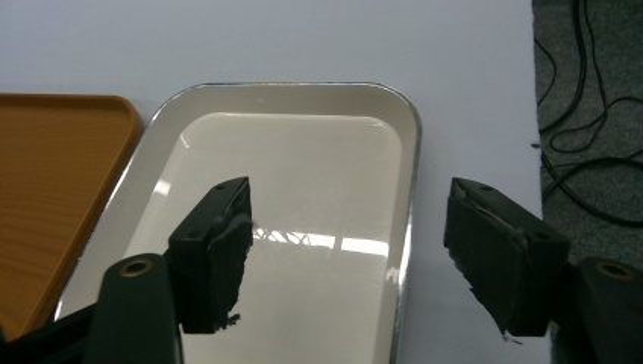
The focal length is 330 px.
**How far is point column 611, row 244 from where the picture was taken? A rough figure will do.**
0.57 metres

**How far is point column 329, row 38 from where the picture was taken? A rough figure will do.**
0.21 metres

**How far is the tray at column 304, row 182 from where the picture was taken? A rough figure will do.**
0.17 metres

